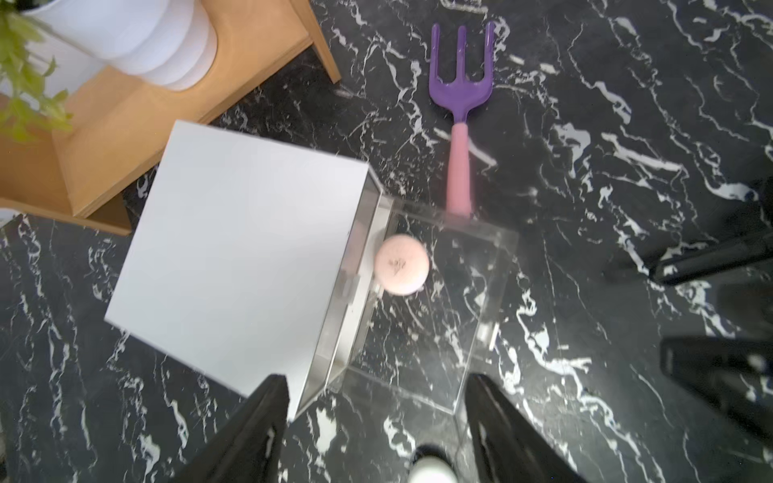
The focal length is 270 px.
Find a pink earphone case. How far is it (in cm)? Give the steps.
Pixel: (401, 264)
Edge pixels: (374, 265), (429, 265)
Apparent size = 429 - 374 = 55 px
Real size ≈ 4.9 cm
Distance = focal length * real size / apparent size = 270 * 4.9 / 55 = 24.1 cm
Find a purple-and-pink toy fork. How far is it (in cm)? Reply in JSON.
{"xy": [457, 104], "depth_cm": 30.7}
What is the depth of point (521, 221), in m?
0.287
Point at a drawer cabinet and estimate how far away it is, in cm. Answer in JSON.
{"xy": [234, 251], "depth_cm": 18.7}
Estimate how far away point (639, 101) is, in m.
0.279
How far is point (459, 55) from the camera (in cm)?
31.9
